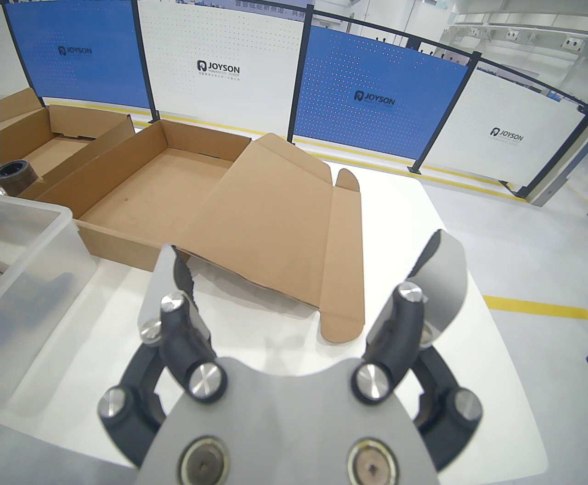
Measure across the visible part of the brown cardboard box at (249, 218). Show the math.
True size ≈ 48.4 cm
Edge pixels: (92, 160), (362, 260)
Size in pixels = √((362 - 92)² + (260 - 160)²) = 288 px
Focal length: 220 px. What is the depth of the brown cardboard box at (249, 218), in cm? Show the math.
Distance from the camera = focal length · true size / size in pixels = 220 · 48.4 / 288 = 37.0 cm
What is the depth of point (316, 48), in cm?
183.1
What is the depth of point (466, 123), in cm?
210.0
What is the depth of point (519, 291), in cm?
143.5
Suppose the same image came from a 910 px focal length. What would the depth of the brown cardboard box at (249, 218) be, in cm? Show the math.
Distance from the camera = focal length · true size / size in pixels = 910 · 48.4 / 288 = 152.9 cm
